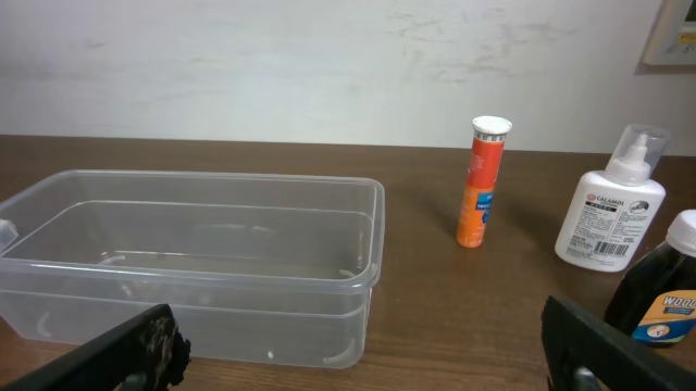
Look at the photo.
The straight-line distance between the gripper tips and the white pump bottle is 318 mm.
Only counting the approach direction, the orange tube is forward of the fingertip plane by 244 mm.
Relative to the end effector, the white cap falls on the right.
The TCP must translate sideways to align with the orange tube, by 129 mm to the right.
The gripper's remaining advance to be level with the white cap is 127 mm.
